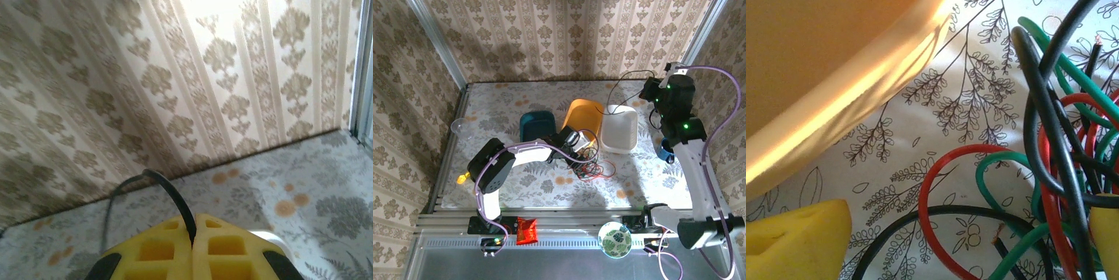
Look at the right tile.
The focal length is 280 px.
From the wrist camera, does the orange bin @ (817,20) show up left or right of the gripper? left
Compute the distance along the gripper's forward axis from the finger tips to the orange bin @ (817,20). 6cm
